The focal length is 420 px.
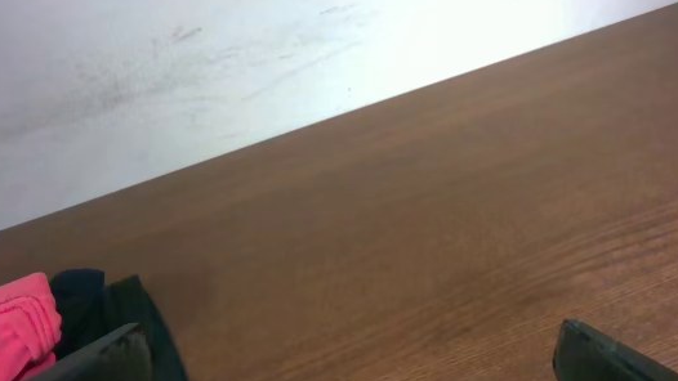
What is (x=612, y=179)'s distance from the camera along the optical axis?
364mm

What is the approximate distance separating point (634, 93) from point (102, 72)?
2.124ft

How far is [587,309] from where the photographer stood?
268 mm

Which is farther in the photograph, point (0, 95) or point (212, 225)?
point (0, 95)

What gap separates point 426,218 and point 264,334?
6.84 inches

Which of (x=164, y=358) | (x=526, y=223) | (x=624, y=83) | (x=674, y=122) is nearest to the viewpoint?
(x=164, y=358)

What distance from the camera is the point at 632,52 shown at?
562 mm

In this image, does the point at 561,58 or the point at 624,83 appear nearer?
the point at 624,83

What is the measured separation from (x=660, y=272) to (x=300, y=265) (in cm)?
27.4

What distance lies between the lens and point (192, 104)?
1.905 ft

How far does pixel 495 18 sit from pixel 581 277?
46.2 cm

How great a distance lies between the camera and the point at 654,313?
25.3cm

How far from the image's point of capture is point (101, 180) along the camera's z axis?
0.602m

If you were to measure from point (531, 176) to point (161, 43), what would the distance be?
46.5cm

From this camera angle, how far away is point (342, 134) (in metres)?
0.576

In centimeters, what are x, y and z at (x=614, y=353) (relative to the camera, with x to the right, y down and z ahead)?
(5.0, 3.0, 7.3)

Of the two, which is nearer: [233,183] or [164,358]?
[164,358]

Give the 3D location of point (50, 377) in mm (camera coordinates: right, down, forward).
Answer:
(-47, 31, 69)

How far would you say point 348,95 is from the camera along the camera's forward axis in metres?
0.624

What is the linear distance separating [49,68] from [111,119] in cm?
8.6

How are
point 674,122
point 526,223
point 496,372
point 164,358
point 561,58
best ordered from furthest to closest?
point 561,58 > point 674,122 > point 526,223 > point 164,358 > point 496,372

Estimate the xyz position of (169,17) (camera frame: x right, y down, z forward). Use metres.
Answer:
(-0.208, -0.214, 0.524)

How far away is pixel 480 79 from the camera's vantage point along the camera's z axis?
61.3 cm
